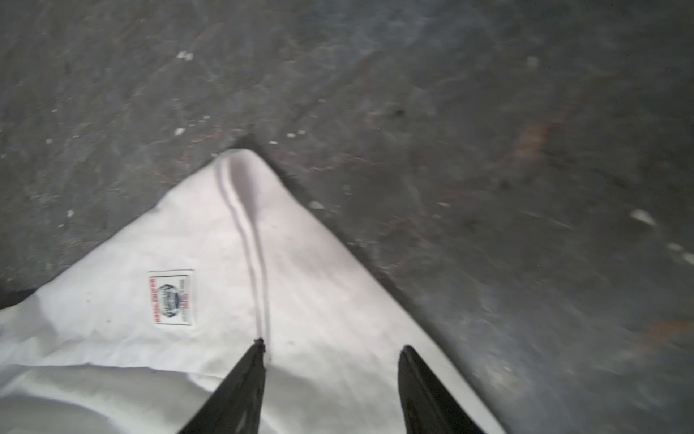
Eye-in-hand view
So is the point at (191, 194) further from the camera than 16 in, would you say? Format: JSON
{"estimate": false}

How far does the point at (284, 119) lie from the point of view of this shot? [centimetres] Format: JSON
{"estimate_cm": 16.1}

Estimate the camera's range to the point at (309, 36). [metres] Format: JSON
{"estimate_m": 0.155}

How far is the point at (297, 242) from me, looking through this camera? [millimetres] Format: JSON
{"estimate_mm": 157}

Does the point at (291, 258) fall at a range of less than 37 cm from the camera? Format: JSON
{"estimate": true}

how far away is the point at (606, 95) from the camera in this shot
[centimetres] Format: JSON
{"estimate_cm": 11.6}

